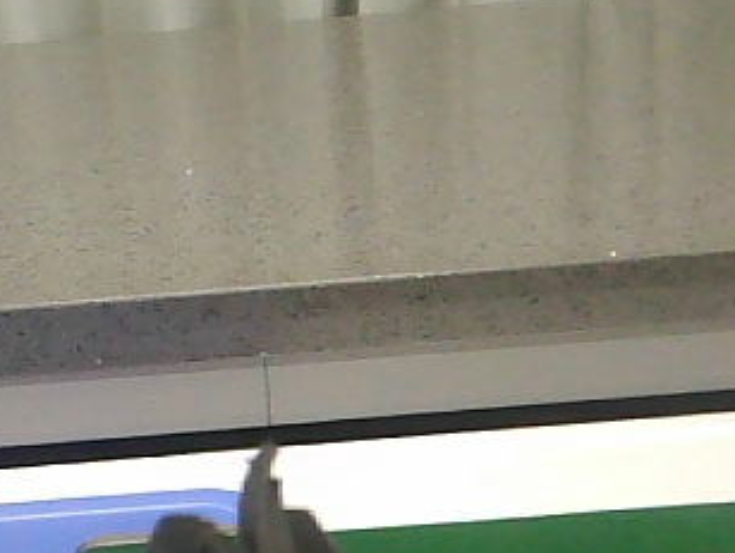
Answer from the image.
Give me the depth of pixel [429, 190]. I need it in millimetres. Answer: Roughly 703 millimetres from the viewpoint.
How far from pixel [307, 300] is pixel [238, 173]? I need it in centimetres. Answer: I get 19.0 centimetres.
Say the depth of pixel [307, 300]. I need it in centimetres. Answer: Pixel [307, 300] sits about 59.2 centimetres away.
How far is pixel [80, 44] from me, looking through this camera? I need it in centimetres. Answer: Pixel [80, 44] sits about 114.0 centimetres away.
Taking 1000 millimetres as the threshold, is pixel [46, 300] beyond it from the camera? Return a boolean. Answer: false
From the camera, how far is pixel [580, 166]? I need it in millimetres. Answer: The depth is 725 millimetres.
